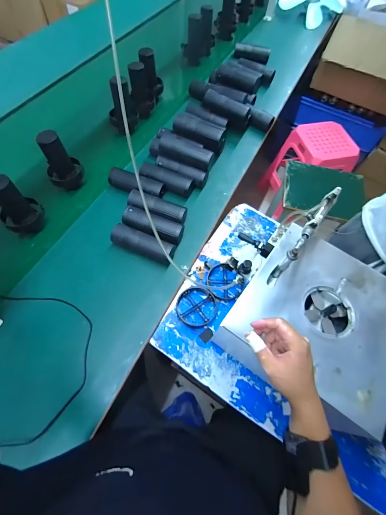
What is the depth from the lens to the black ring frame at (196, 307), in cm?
63.6
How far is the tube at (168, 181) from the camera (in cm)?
77.1
